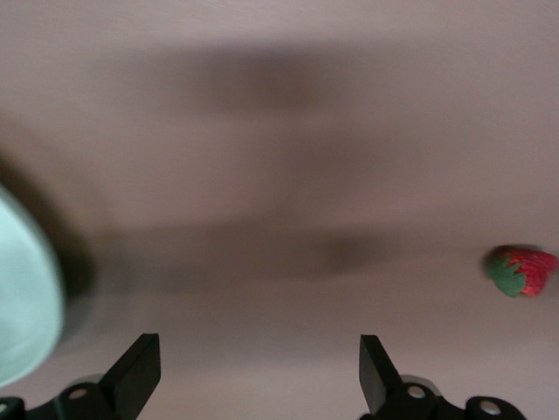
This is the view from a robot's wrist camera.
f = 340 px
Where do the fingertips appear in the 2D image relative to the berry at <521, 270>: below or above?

In the 2D image, the fingertips are below the berry at <521, 270>.

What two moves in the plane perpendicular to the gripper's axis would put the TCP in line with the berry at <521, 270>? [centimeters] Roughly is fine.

You'd move 17 cm right and 2 cm up.

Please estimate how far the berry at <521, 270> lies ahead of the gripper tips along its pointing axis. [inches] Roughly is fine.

That'd be 2 in.

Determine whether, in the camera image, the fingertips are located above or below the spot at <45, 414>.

In the camera image, the fingertips are above the spot at <45, 414>.

